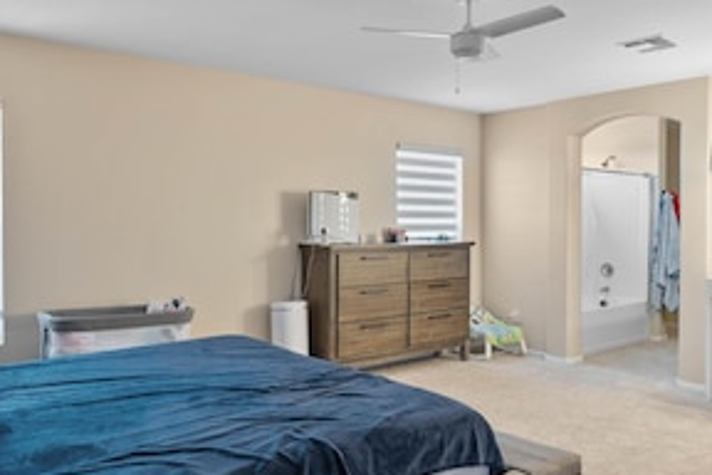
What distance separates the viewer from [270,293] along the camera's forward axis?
224 inches

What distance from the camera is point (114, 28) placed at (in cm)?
426

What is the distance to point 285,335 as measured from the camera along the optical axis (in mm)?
5544

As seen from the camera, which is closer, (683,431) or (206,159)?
(683,431)

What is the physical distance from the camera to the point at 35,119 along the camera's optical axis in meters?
4.56

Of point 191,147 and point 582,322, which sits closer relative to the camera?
point 191,147

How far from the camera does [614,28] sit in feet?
13.0

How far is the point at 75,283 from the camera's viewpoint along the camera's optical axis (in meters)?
4.69

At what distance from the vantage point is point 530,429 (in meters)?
4.30

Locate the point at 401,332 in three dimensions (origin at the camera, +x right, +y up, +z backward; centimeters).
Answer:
(43, -85, -598)

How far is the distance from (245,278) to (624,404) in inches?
122

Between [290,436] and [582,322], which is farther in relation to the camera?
[582,322]

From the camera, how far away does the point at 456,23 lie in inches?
156

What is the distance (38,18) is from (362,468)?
3.36m

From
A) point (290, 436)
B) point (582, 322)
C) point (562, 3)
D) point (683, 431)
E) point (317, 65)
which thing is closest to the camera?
point (290, 436)

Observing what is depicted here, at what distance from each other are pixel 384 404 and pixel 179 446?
0.75 meters

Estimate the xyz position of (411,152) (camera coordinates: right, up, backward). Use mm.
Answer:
(577, 837, -6633)

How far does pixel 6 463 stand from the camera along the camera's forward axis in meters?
1.99

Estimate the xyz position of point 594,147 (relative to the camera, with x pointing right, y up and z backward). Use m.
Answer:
(2.91, 1.09, -7.95)

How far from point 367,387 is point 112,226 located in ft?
9.24

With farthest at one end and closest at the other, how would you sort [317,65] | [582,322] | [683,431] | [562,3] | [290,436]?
[582,322], [317,65], [683,431], [562,3], [290,436]

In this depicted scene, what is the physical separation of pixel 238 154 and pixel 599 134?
4.68m

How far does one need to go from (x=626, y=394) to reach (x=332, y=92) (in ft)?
11.6
